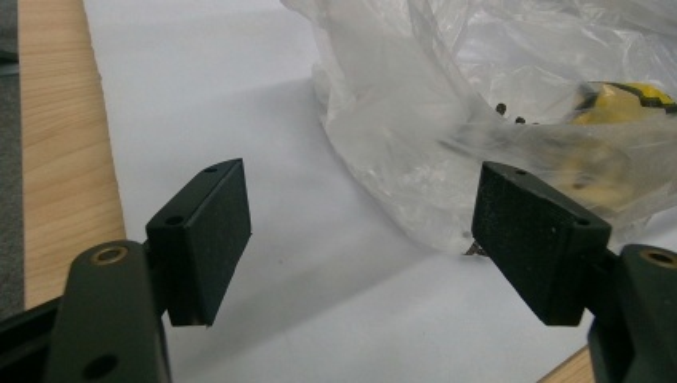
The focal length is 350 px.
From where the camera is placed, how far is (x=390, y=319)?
0.148m

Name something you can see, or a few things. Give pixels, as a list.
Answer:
- bag [479,120]

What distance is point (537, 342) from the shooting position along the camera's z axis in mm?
153

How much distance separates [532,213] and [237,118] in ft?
0.527

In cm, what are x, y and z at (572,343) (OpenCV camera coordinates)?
(10.7, 7.0, 15.7)

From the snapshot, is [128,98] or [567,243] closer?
[567,243]

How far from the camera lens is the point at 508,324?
0.155 m

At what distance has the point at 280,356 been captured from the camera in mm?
132

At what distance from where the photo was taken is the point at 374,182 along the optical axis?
0.185 m

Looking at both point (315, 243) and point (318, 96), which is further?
point (318, 96)

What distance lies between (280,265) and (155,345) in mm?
103

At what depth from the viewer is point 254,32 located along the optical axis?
0.243 m

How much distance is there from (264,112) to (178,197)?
0.129 metres

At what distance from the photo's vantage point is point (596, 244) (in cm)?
7.2

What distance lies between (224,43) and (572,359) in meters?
0.263

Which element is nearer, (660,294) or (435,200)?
(660,294)

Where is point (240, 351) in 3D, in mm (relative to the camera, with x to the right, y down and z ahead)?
(-37, 61, 131)

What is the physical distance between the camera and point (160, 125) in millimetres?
184
